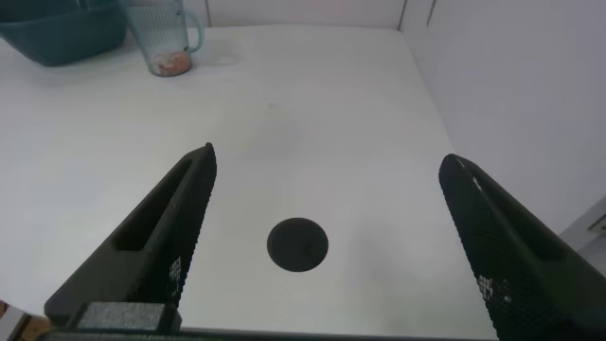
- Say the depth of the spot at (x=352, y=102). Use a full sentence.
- The distance from the camera to the spot at (x=352, y=102) is 0.464 meters.
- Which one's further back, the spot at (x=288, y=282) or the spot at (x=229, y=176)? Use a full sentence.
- Checking the spot at (x=288, y=282) against the spot at (x=229, y=176), the farther from the camera turns out to be the spot at (x=229, y=176).
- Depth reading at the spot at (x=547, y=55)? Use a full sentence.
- The distance from the camera to the spot at (x=547, y=55) is 0.263 meters.
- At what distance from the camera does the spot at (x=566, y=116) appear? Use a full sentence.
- The image puts the spot at (x=566, y=116) at a depth of 0.242 meters.
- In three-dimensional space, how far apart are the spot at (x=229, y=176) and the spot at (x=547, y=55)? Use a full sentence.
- Going straight from the spot at (x=229, y=176) to the spot at (x=547, y=55) covers 0.327 meters.
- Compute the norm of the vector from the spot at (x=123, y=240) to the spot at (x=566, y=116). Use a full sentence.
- Measured point to point, the spot at (x=123, y=240) and the spot at (x=566, y=116) are 0.311 meters apart.
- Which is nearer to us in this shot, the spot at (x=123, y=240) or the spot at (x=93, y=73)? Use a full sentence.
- In the depth comparison of the spot at (x=123, y=240) and the spot at (x=93, y=73), the closer one is the spot at (x=123, y=240).
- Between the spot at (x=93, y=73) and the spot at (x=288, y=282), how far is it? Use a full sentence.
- The spot at (x=288, y=282) and the spot at (x=93, y=73) are 0.479 meters apart.
